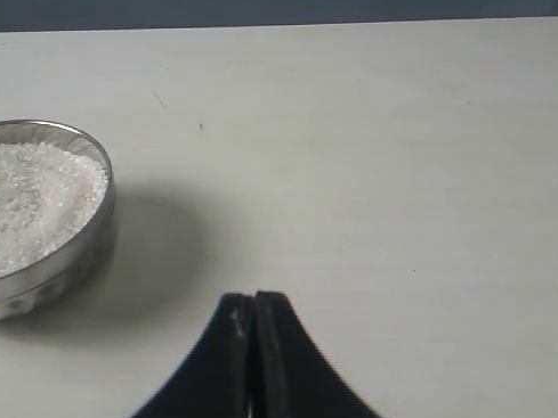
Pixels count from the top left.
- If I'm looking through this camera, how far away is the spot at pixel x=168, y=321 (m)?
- 0.332 metres
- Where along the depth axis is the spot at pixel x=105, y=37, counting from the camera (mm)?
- 578 millimetres
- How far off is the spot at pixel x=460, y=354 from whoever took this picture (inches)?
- 12.6 inches
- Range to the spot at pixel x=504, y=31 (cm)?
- 58.4 centimetres
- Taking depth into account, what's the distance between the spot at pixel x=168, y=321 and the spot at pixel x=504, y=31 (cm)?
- 46.2 centimetres
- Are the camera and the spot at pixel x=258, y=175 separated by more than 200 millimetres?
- yes
